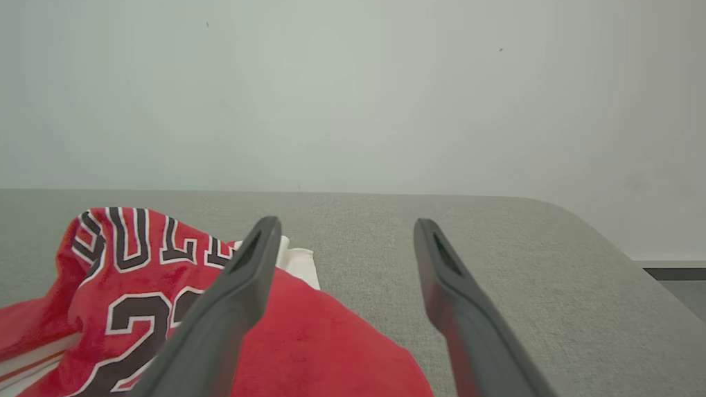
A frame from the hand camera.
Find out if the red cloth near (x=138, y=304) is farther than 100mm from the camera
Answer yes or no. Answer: Yes
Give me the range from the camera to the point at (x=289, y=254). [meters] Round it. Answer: Depth: 0.34m.
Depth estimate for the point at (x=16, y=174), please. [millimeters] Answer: Close to 791mm.
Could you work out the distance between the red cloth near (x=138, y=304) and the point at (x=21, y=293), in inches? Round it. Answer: Around 7in, point to point.
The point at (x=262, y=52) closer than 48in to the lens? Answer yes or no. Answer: Yes
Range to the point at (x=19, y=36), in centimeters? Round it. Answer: The point at (x=19, y=36) sits about 64cm away.
